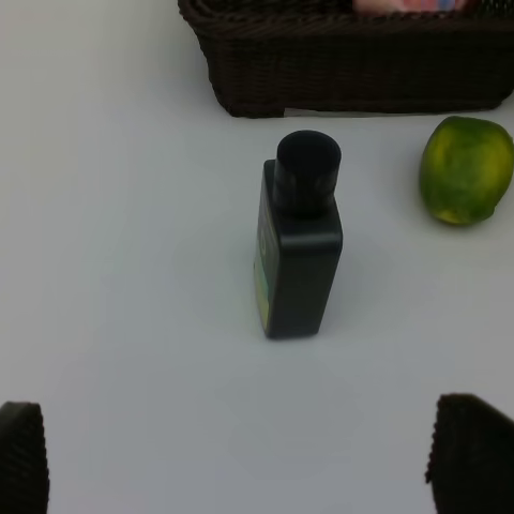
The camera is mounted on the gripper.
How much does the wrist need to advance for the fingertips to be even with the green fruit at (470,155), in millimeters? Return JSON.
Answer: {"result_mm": 324}
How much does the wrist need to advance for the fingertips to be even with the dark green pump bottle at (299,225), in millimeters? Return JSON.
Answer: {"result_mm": 213}
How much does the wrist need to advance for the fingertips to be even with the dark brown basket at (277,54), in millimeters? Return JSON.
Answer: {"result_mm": 385}
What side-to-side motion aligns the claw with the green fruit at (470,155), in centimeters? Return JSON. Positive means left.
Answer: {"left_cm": -16.4}
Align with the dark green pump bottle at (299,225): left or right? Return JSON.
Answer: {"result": "right"}
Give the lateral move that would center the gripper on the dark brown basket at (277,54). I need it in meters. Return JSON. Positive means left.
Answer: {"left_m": -0.040}
